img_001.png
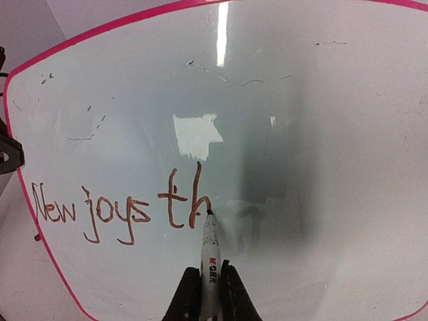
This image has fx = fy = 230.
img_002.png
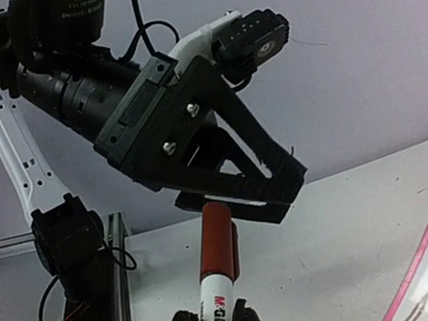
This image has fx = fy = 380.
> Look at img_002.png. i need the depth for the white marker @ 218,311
3.9in
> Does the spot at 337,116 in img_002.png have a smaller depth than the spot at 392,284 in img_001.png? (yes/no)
No
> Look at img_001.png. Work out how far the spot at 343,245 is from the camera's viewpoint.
5.4in
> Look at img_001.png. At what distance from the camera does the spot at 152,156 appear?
5.6in
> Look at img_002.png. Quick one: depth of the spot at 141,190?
26.4in
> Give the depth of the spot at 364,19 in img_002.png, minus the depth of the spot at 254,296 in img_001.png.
19.3in
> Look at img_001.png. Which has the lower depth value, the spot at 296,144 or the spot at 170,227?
The spot at 296,144
